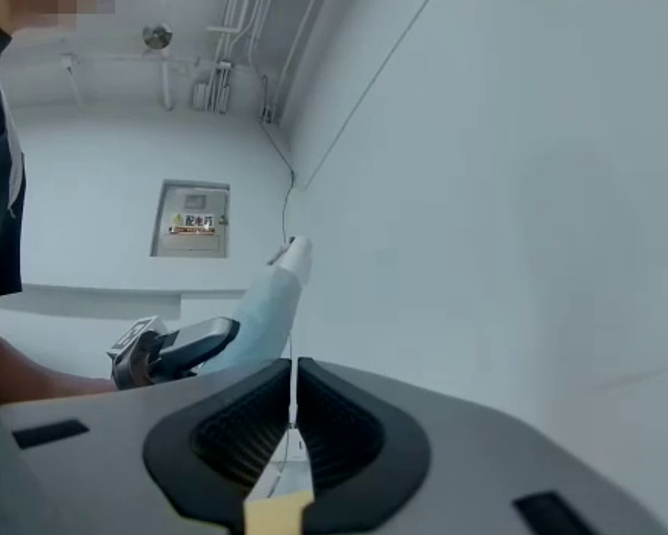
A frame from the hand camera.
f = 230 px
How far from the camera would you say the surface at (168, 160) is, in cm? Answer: Approximately 126.7 cm.
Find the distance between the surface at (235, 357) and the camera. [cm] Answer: Close to 16.3 cm.
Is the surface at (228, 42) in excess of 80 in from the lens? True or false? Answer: False.
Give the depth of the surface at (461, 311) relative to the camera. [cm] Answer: I'd estimate 58.9 cm.
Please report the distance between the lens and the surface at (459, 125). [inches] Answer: The camera is 21.5 in from the surface at (459, 125).
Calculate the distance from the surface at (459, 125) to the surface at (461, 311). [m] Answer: That's roughly 0.501 m.
